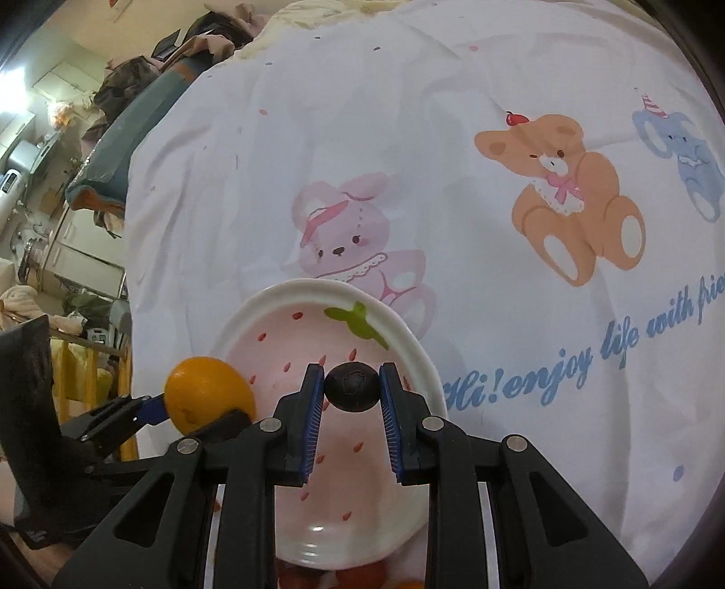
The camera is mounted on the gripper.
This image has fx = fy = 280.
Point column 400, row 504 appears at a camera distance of 12 centimeters.
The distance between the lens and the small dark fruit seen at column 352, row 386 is 12 centimeters.
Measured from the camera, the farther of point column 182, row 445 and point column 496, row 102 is point column 496, row 102.
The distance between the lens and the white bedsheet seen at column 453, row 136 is 17 centimeters.
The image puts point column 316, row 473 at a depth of 16 centimeters.
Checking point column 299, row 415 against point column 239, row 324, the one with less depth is point column 299, row 415.
